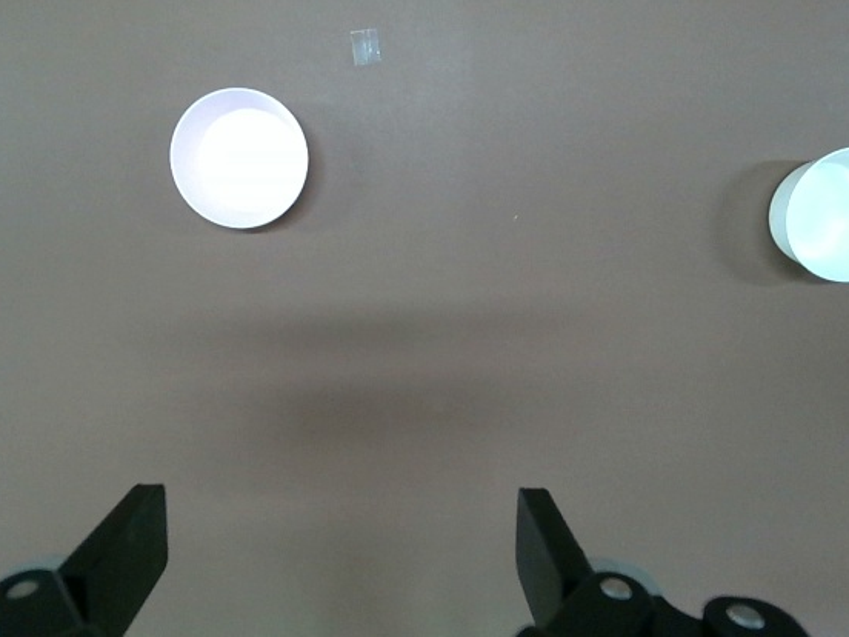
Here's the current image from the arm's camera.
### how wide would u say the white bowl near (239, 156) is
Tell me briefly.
The span of the white bowl near (239, 156) from edge to edge is 12.0 centimeters.

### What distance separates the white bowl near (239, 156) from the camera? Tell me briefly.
The camera is separated from the white bowl near (239, 156) by 55.0 centimeters.

